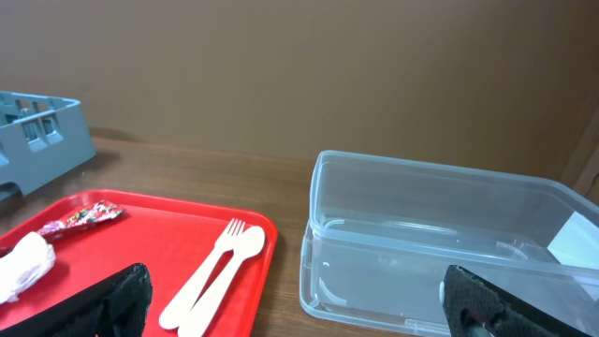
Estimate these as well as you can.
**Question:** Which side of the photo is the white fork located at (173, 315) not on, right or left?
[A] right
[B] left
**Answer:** A

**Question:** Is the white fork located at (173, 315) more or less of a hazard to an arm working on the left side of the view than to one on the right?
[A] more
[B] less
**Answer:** A

